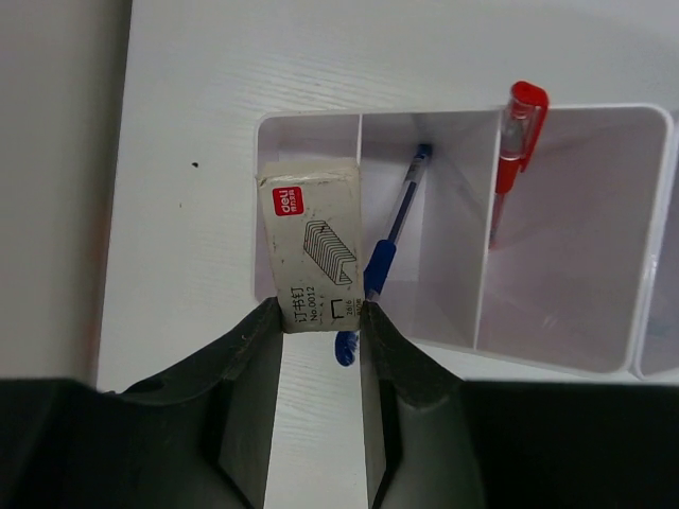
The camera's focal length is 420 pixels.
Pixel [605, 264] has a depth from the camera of 0.156 m.
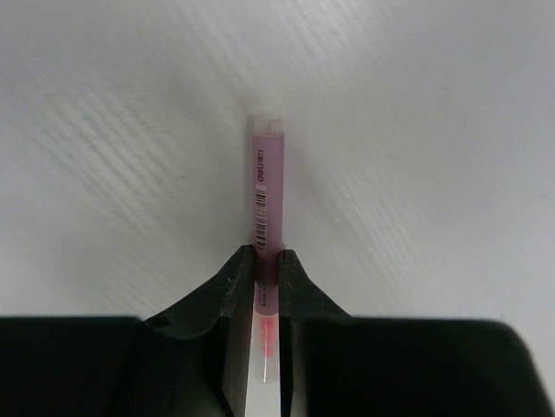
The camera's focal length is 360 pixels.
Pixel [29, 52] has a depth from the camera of 0.116 m.
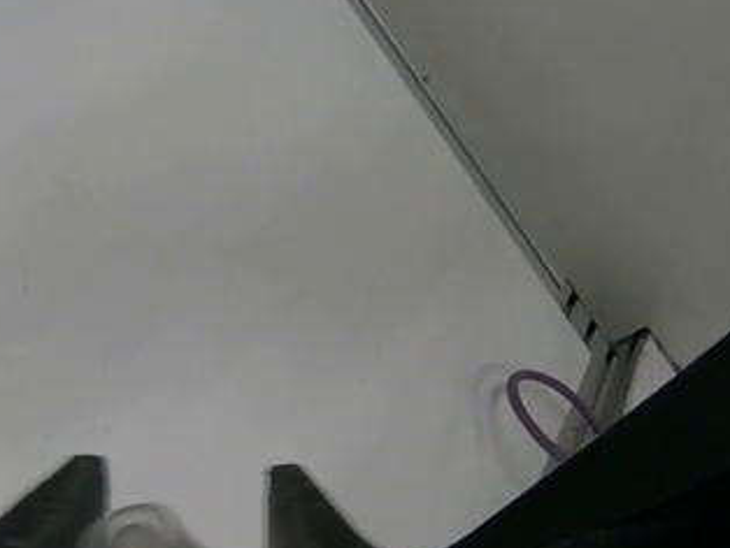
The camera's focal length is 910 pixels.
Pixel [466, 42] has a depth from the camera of 0.780 m.
